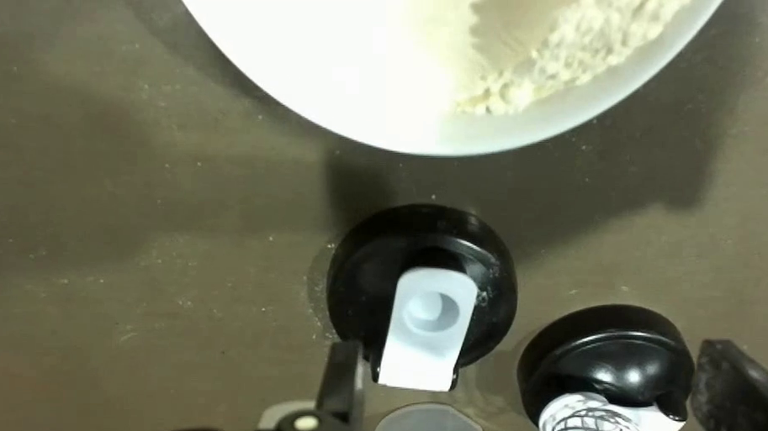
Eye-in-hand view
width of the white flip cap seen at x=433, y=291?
3.4 centimeters

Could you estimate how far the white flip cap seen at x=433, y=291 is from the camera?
26.9 centimeters

